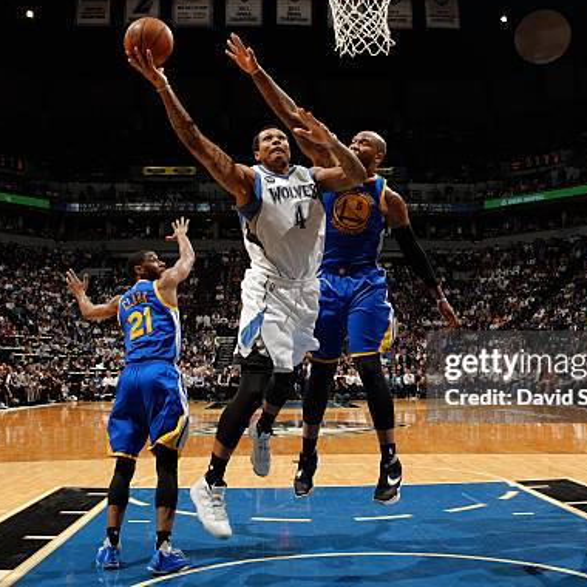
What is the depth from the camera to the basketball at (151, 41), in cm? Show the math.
Edges: (125, 31), (173, 50)
Actual size parallel to the image plane ≈ 28.4 cm
Size in the image = √((173 − 125)² + (50 − 31)²) = 52 px
Focal length ≈ 730 px
Depth = focal length × actual size ÷ size in the image = 730 × 28.4 ÷ 52 = 398.7 cm
